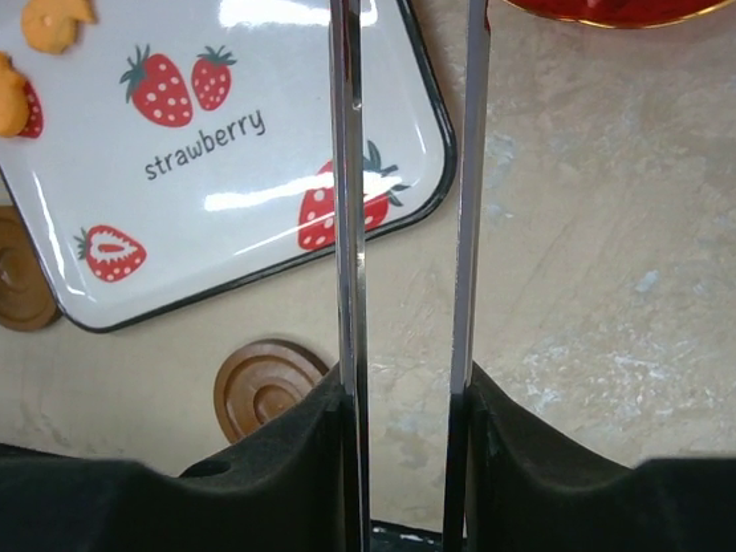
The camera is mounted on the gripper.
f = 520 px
<question>If the camera swivels sideways, in which direction, left or right, is the orange fish-shaped cake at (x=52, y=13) lost before it is ever centred?</question>
<answer>right</answer>
<question>Coming at the orange fish-shaped cake from the side nearest the gripper: is that from the right or left in the image?</question>
<answer>right</answer>
